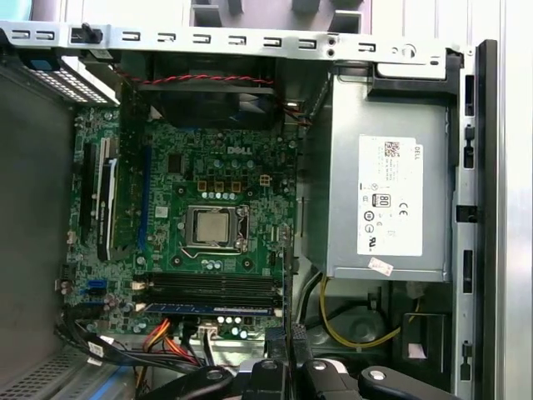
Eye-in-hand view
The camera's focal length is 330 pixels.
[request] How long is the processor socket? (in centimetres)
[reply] 6.6
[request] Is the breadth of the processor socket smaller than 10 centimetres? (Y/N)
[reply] Y.
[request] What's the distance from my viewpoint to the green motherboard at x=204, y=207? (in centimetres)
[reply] 35.2
